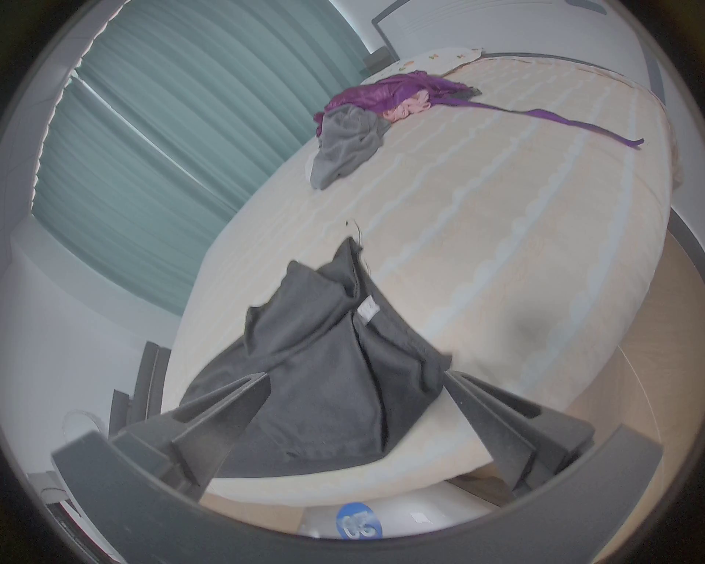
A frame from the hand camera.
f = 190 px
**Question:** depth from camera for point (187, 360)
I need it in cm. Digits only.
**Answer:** 44.2

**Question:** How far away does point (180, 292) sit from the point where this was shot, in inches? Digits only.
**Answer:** 69.8

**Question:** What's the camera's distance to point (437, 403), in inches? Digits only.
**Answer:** 4.4

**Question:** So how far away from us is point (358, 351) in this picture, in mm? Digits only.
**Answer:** 153

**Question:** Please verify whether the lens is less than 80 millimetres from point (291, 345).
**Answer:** No

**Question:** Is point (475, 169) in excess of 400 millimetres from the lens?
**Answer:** No

